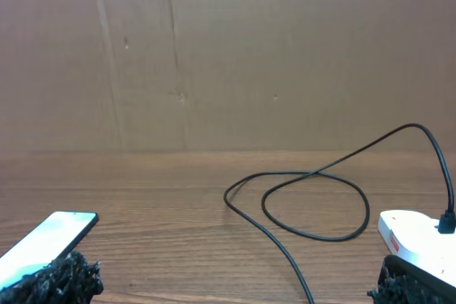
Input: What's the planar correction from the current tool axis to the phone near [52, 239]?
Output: Left 24.6 cm / down 18.1 cm.
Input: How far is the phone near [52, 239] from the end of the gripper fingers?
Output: About 38.4 cm.
